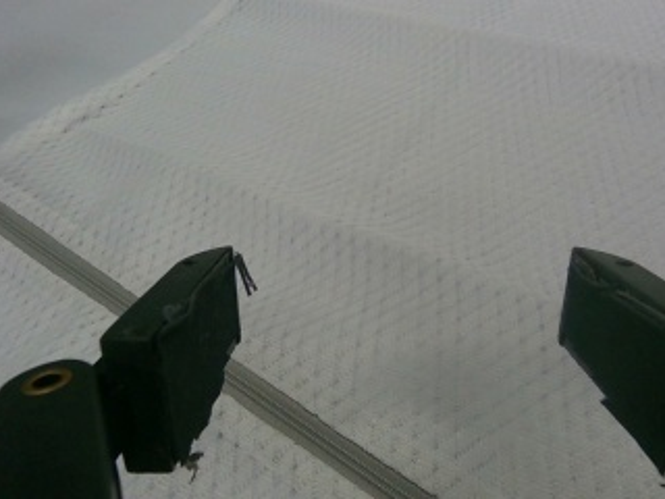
The distance from the camera to the spot at (17,184) is 25.1 centimetres.
The vector from the spot at (651,352) to the spot at (192,57) has a length of 30.8 centimetres.
The scene depth at the spot at (651,352) is 6.9 centimetres.
The range from the camera to the spot at (570,57) is 23.5 centimetres.
The range from the camera to the spot at (470,28) is 26.6 centimetres.
Between the spot at (518,192) and the spot at (192,57), the one more in the foreground is the spot at (518,192).
